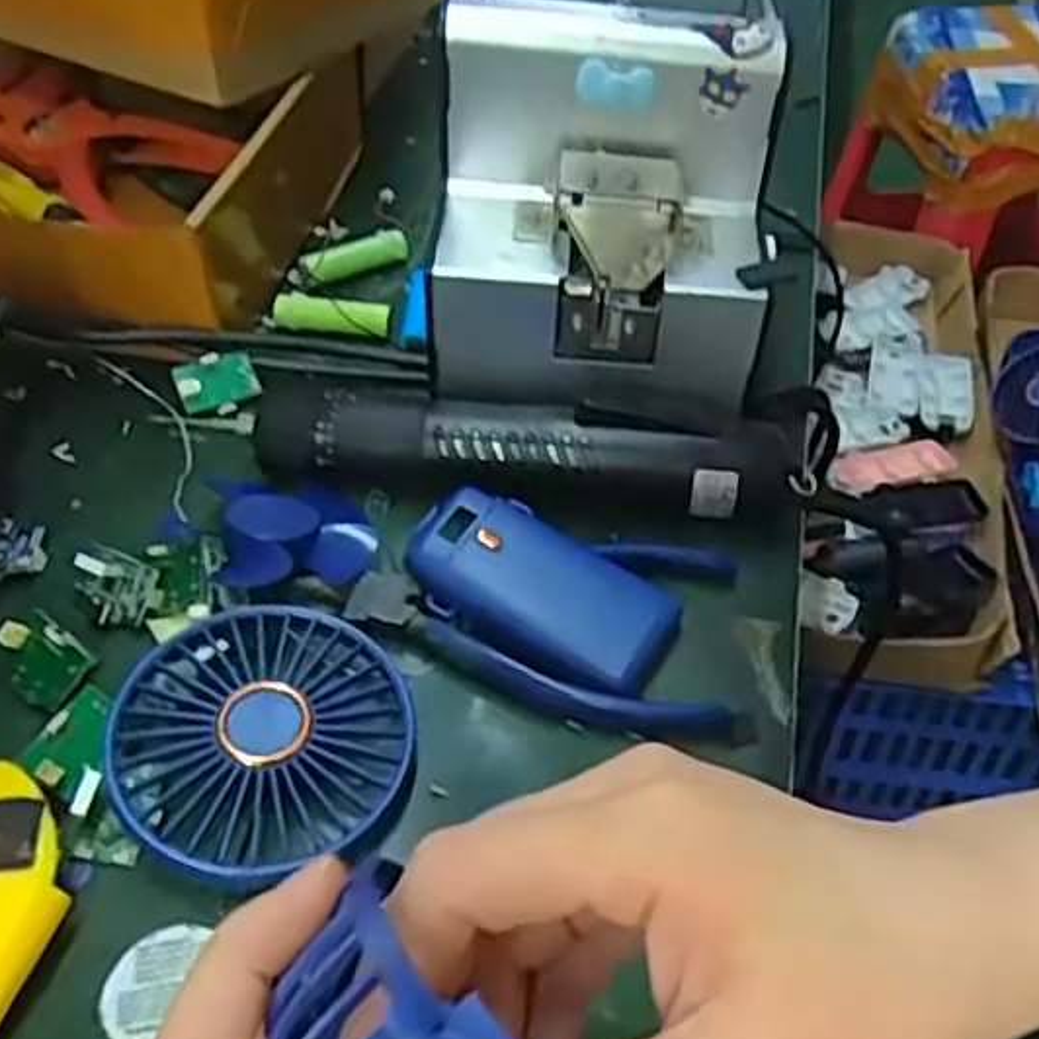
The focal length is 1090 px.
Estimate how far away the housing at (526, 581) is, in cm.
37.7
